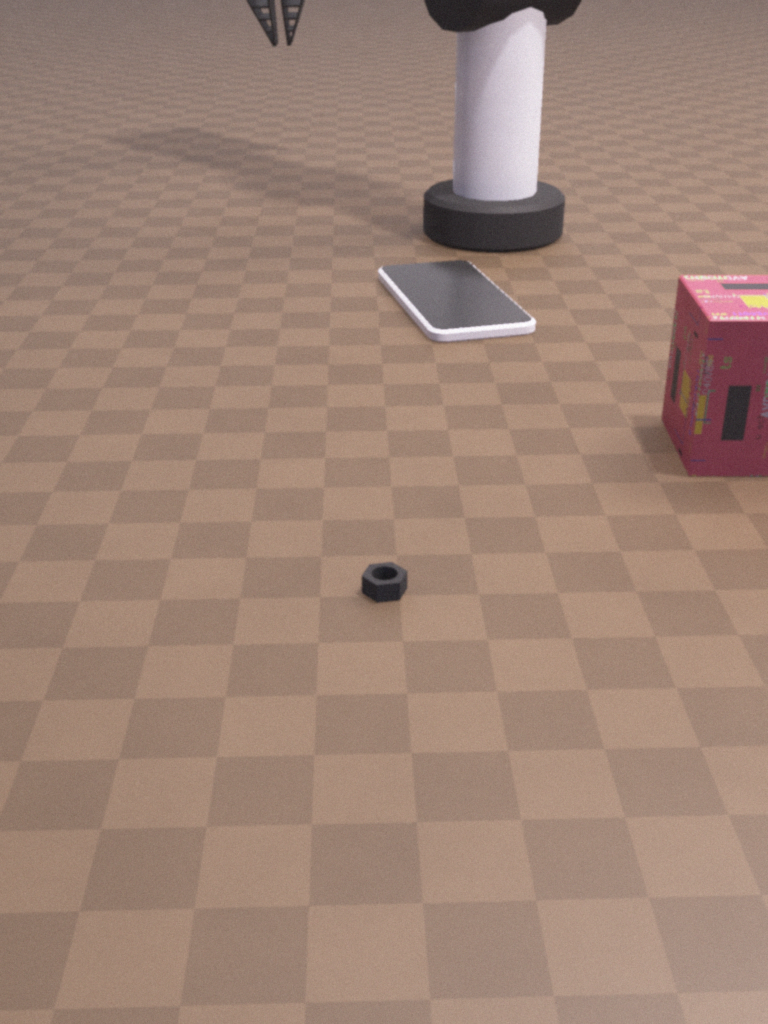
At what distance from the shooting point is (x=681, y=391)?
0.56 meters

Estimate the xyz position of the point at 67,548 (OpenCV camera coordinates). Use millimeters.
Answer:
(-135, 16, 493)

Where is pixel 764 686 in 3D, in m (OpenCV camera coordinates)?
(0.134, 0.061, 0.407)

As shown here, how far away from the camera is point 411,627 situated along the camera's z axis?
440 millimetres

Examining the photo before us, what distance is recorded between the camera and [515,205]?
0.87 metres

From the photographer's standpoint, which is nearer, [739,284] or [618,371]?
[739,284]

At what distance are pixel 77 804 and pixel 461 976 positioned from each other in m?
0.13

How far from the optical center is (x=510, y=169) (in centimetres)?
87.4

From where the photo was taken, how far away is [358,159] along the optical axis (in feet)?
3.88

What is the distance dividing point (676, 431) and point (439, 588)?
179 mm

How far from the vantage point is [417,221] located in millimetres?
966

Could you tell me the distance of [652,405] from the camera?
2.052 feet

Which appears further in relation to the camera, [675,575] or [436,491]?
[436,491]

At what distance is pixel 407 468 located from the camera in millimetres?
559

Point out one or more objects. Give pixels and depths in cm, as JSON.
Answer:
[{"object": "nut", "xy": [384, 582], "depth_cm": 45.2}]

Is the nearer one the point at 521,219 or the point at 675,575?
the point at 675,575

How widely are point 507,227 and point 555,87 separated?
826mm

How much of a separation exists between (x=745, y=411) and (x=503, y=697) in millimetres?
213
